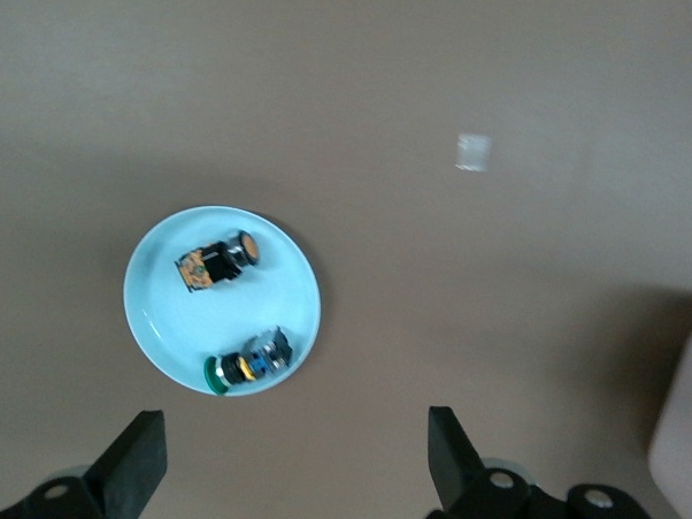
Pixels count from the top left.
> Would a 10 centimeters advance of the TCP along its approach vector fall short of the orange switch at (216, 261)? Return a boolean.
True
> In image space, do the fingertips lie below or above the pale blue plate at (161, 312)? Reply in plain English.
In the image, the fingertips are below the pale blue plate at (161, 312).
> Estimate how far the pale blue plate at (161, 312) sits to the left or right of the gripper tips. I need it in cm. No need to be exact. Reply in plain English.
It's 15 centimeters to the left.
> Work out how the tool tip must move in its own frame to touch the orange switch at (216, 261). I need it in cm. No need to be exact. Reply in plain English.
Shift 9 centimeters to the left, 3 centimeters up and 23 centimeters forward.
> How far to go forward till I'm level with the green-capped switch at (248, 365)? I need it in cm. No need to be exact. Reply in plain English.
Approx. 24 centimeters.
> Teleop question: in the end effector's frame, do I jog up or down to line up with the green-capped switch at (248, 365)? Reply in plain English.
You'd move down.
